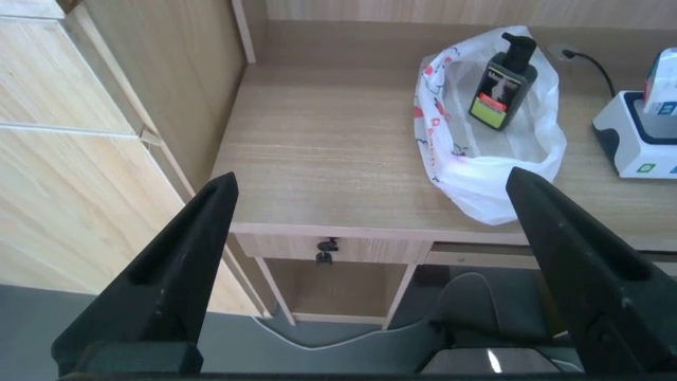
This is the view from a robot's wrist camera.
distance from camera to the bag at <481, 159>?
Looks like 15.2in.
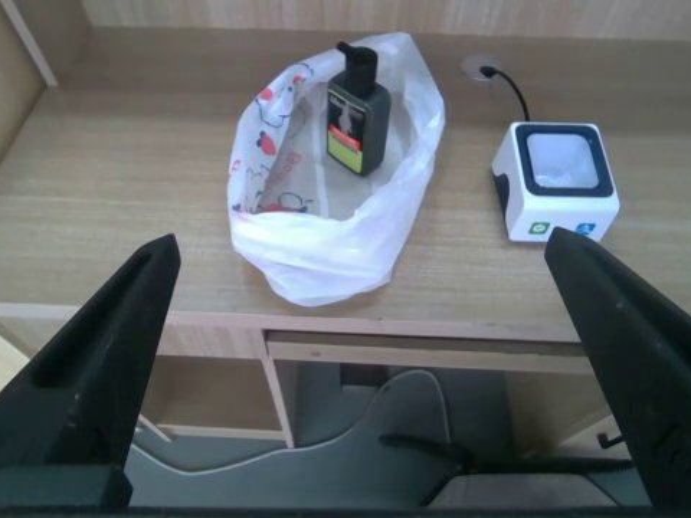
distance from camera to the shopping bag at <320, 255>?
Looks like 15.9in.
